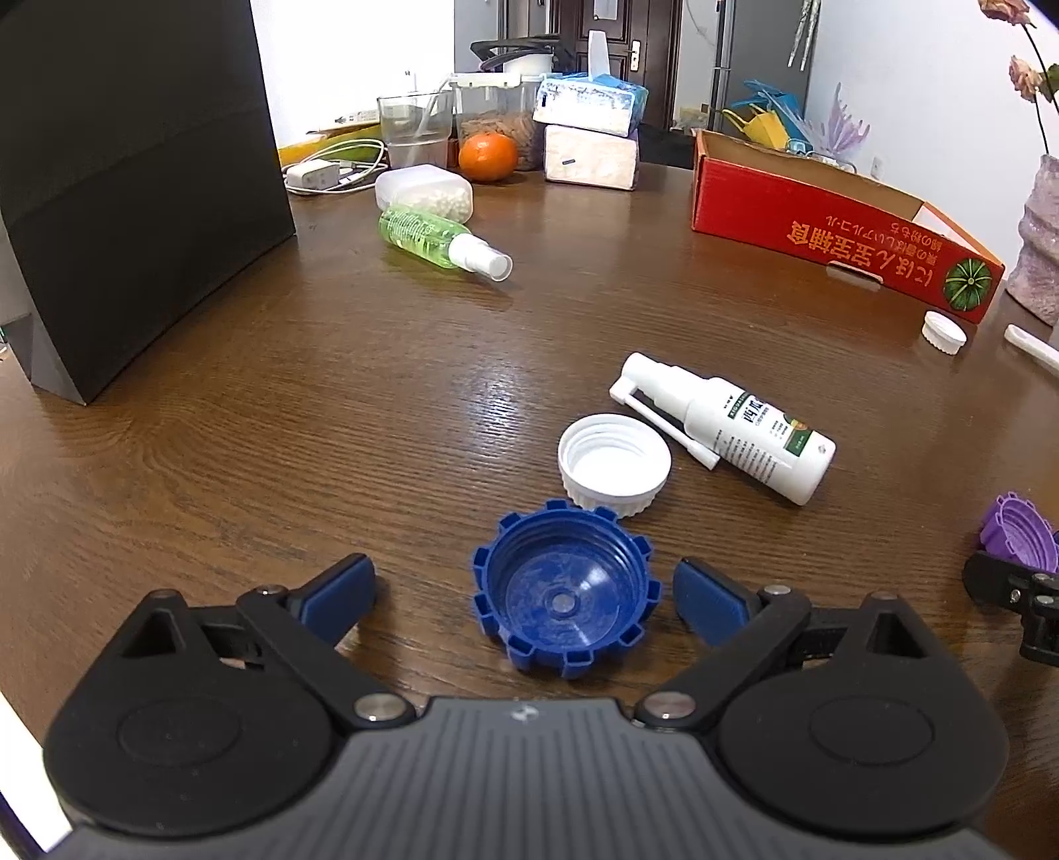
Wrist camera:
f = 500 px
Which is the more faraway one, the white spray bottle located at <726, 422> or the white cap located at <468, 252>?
the white cap
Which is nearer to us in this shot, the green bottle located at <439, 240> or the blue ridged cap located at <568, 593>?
the blue ridged cap
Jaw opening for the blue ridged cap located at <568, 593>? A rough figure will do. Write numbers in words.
fifty-one millimetres
